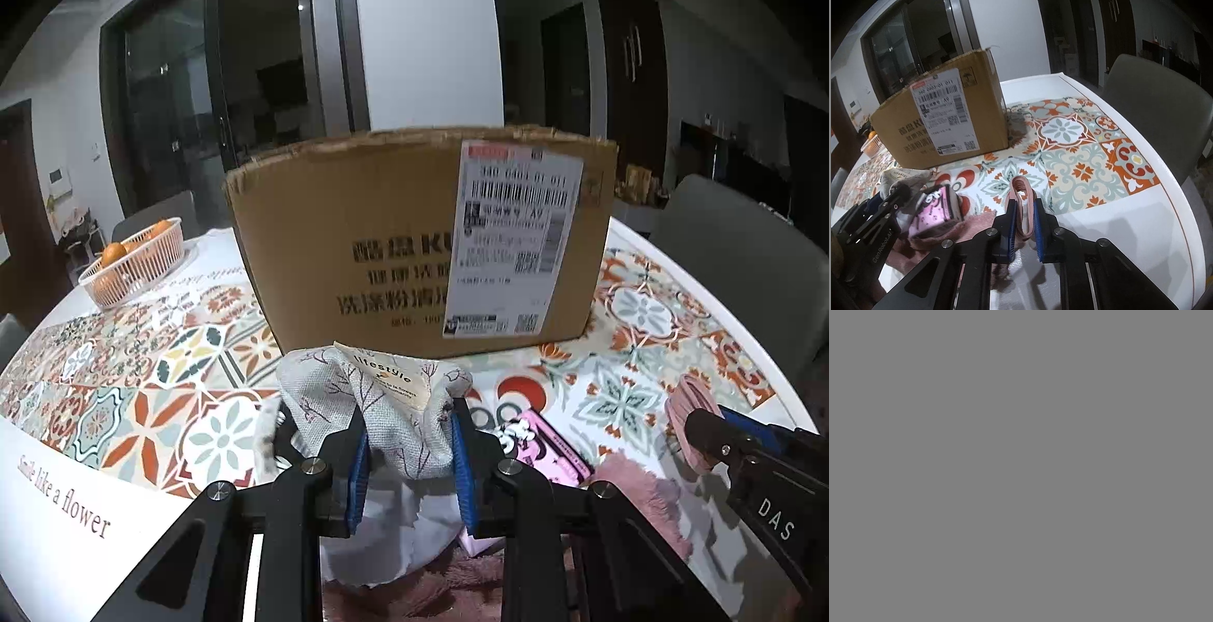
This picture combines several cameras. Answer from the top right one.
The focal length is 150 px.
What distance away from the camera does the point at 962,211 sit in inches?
6.45

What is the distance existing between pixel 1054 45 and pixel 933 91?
3.663m

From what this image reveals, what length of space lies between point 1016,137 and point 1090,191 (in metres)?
0.148

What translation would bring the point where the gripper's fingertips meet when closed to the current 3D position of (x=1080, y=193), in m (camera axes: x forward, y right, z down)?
(0.024, 0.061, -0.004)

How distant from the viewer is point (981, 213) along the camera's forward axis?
0.503 ft

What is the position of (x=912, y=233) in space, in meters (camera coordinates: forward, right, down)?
(0.120, -0.131, 0.080)

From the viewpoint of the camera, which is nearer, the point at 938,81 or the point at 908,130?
the point at 938,81

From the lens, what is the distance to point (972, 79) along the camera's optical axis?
0.467ft

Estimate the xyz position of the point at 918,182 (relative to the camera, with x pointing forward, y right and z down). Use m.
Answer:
(0.146, -0.129, 0.023)

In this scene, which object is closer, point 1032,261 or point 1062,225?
point 1032,261

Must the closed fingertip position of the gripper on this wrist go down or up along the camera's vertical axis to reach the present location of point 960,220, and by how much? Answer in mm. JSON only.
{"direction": "down", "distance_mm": 25}

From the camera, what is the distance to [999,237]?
7.2 cm

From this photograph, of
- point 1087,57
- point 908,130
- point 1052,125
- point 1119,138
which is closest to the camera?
point 908,130

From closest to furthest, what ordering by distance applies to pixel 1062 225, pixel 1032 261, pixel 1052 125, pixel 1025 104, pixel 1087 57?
pixel 1032 261 → pixel 1062 225 → pixel 1052 125 → pixel 1025 104 → pixel 1087 57

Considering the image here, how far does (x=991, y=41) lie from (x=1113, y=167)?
4.594 feet

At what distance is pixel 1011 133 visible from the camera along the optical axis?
0.257 meters

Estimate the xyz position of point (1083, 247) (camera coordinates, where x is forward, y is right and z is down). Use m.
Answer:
(0.063, 0.030, 0.043)

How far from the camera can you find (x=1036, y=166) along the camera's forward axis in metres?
0.193

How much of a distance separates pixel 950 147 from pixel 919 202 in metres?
0.099

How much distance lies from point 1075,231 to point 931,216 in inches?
5.95

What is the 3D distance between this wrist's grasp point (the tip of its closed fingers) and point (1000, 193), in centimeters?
5.3

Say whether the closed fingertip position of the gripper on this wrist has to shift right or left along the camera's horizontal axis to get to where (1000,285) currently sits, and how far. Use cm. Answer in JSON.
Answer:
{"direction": "left", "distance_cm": 2.3}

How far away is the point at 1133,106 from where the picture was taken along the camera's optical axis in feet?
0.852

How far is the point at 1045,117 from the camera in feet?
0.907

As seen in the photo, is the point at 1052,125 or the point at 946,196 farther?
the point at 1052,125

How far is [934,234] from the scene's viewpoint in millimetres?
127

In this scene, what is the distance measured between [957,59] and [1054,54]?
361.8cm
